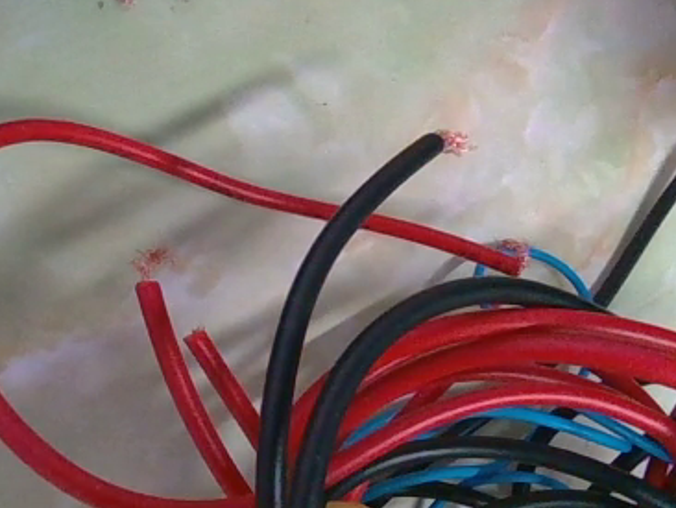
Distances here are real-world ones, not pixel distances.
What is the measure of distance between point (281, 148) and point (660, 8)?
0.097 metres

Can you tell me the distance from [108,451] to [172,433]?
0.036 ft

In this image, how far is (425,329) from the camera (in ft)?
0.325

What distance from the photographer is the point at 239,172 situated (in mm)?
132

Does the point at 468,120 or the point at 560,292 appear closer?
the point at 560,292

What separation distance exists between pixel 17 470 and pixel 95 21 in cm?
7.9

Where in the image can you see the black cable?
(327, 239)

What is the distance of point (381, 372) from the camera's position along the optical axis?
0.321 ft

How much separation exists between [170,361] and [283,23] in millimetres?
68

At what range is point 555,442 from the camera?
0.473ft

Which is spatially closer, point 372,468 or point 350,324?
point 372,468

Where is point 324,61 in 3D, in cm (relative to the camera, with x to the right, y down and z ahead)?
(-0.3, -3.7, 14.2)

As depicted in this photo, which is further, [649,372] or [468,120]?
[468,120]

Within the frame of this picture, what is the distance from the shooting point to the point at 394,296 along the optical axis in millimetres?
138

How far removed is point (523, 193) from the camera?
0.152 m

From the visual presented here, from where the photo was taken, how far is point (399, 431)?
0.315ft

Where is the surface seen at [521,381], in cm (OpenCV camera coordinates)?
(2.6, 1.8, 10.4)

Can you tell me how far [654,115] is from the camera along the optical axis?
0.166 m
